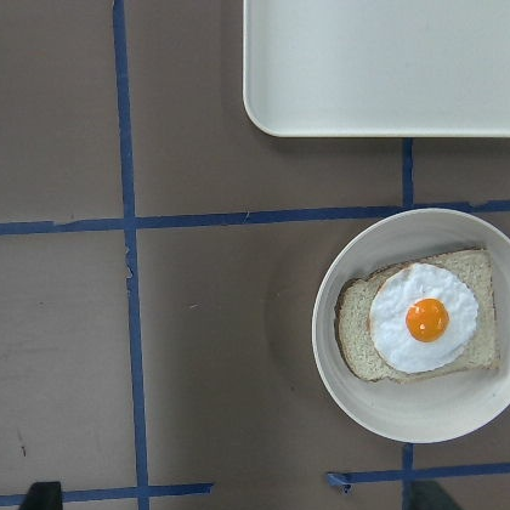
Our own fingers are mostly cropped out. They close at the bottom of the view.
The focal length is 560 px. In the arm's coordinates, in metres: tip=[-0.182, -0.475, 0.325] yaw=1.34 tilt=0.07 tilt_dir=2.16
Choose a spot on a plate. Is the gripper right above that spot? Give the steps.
Plate: at (425, 413)
Going straight down, the gripper lands at: (183, 337)
Error right in the image: about 0.212 m
Error up in the image: about -0.071 m
Image right, in the arm's axes = (cos(yaw), sin(yaw)) = (cos(1.34), sin(1.34)) = (0.229, 0.973)
Image up, in the arm's axes = (-sin(yaw), cos(yaw)) = (-0.973, 0.229)
Move = error right * image right + error up * image up = 0.212 * (0.229, 0.973) + (-0.071) * (-0.973, 0.229) = (0.118, 0.190) m
New position = tip + move = (-0.182, -0.475) + (0.118, 0.190) = (-0.064, -0.285) m
Length of the move = sqrt(0.118^2 + 0.190^2) = 0.224 m
Lined up (within 0.02 m)? 0.224 >= 0.02, so no
